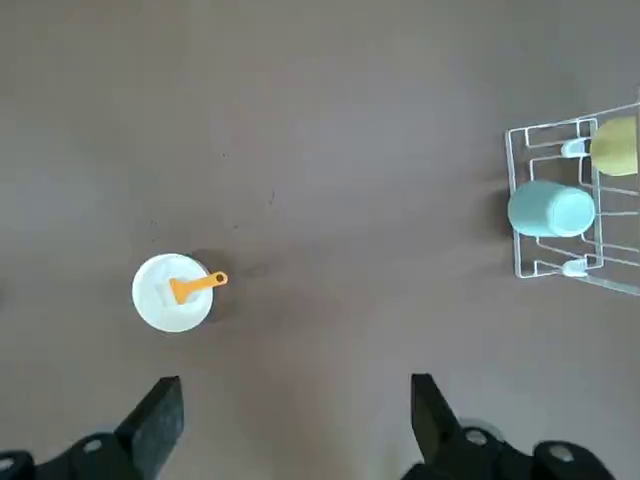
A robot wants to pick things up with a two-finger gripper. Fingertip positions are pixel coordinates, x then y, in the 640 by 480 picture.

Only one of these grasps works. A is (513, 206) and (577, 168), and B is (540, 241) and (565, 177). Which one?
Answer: B

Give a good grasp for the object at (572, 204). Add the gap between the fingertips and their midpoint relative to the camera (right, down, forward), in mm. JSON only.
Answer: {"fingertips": [[550, 243], [560, 177]], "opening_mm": 81, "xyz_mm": [290, -38, 475]}

